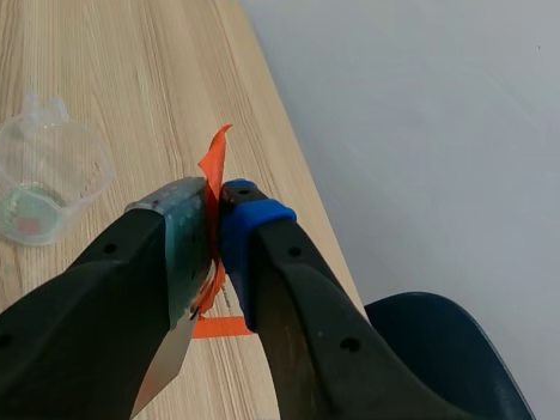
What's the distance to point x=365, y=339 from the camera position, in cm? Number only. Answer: 7.0
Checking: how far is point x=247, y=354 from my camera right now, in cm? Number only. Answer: 46.2
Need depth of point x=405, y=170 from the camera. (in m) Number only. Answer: 1.048
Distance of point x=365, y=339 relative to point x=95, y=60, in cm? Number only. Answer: 60.0
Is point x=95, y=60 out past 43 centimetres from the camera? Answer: Yes.
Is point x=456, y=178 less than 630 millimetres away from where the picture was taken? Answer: No.
